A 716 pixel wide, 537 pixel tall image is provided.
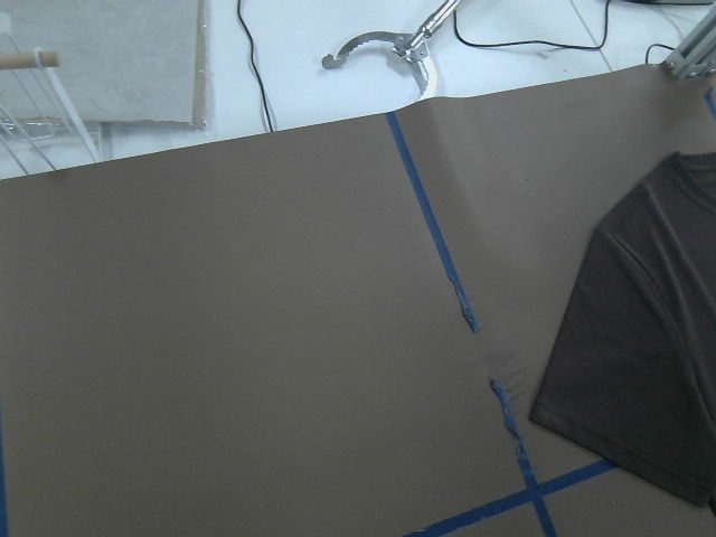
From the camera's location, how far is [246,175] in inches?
20.31

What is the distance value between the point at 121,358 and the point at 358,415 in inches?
8.09

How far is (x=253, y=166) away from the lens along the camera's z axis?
52.1cm

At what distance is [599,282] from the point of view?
523mm

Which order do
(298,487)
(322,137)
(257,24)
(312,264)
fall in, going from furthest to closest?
(257,24) > (322,137) > (312,264) > (298,487)

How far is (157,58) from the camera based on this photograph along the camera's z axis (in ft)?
2.20

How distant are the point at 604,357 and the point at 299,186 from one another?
337mm

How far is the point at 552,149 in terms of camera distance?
1.894 ft

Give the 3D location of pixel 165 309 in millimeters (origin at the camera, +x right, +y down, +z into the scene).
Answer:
(-170, 33, 457)

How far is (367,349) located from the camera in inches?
18.37

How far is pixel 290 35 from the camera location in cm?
72.5

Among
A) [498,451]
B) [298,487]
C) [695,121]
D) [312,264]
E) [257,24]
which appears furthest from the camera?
[257,24]

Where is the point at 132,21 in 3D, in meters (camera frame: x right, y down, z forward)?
(-0.300, -0.332, 0.689)

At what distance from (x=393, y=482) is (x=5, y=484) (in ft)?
0.98

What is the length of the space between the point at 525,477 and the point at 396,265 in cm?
21.7

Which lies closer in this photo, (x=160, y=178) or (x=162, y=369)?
(x=162, y=369)

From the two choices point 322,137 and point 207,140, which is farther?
point 207,140

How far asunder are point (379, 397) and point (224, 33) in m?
0.55

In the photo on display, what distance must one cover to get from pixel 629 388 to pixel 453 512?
8.05 inches

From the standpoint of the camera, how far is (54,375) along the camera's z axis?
0.42 m

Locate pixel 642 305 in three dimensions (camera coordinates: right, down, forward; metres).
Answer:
(0.284, 0.034, 0.519)

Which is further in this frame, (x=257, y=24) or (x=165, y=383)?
(x=257, y=24)

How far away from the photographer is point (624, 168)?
22.87 inches
